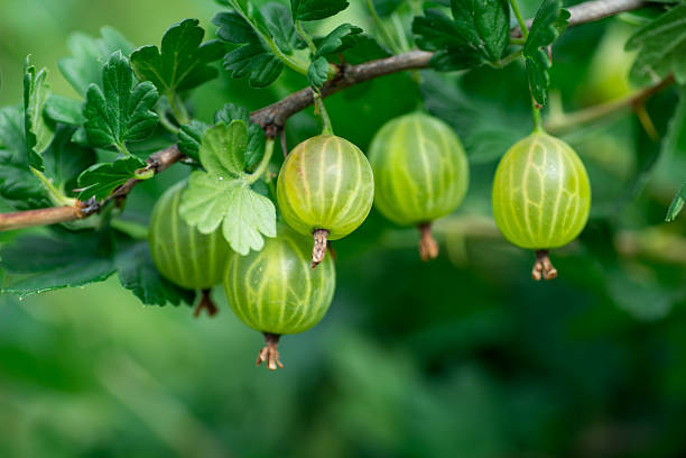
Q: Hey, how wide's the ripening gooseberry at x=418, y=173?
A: approximately 2 centimetres
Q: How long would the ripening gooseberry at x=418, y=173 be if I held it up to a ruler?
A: approximately 3 centimetres
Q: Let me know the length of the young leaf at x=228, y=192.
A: approximately 2 centimetres
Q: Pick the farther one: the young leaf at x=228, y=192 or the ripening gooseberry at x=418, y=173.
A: the ripening gooseberry
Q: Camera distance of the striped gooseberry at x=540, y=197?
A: approximately 17 centimetres
